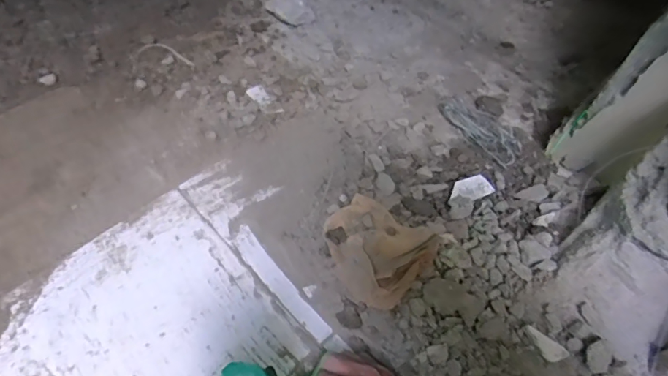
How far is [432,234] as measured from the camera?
592 millimetres

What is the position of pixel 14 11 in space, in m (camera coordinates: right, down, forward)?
(-0.640, -0.353, 0.894)

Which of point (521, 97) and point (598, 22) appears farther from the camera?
point (598, 22)

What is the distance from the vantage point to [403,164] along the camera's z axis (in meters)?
0.678

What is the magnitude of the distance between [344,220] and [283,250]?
90mm

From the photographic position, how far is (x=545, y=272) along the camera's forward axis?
1.801 feet

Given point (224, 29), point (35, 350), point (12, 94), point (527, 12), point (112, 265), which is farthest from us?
point (527, 12)

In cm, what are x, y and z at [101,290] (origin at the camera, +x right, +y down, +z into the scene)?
(-28.9, 12.7, 55.5)

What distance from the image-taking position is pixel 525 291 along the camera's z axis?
544mm

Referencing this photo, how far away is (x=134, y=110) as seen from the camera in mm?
749

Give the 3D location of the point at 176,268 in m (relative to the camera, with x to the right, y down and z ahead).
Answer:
(-0.203, 0.103, 0.575)

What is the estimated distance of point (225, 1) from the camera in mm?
950

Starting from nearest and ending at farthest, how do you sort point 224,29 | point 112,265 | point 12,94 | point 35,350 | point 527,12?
point 35,350, point 112,265, point 12,94, point 224,29, point 527,12

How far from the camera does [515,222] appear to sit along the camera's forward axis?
608mm

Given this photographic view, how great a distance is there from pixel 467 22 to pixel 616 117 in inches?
18.88

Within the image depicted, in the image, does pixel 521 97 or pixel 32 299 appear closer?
pixel 32 299

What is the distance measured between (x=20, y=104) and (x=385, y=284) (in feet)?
2.237

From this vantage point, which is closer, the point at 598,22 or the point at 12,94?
the point at 12,94

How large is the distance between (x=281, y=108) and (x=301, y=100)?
1.75 inches

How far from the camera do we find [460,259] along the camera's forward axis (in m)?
0.576

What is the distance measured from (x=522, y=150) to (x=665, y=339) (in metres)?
0.332

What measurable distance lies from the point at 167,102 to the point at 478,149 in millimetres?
525

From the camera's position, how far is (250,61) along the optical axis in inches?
32.86
